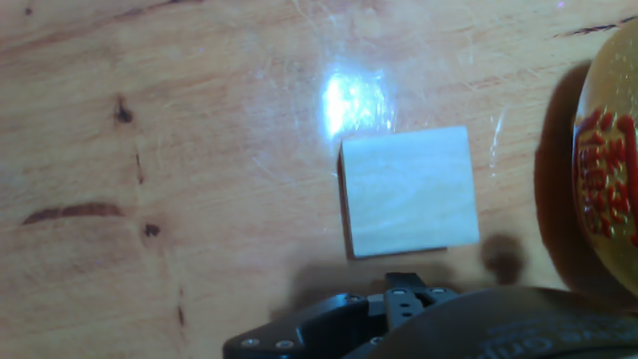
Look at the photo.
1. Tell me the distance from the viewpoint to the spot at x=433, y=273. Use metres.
0.274
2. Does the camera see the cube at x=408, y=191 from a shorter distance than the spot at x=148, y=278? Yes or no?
yes
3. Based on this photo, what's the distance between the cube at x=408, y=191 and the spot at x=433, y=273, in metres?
0.082
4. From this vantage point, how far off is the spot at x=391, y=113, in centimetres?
27.5
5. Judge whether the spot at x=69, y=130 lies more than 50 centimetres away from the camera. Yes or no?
no
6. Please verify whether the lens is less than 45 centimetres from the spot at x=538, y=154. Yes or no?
yes
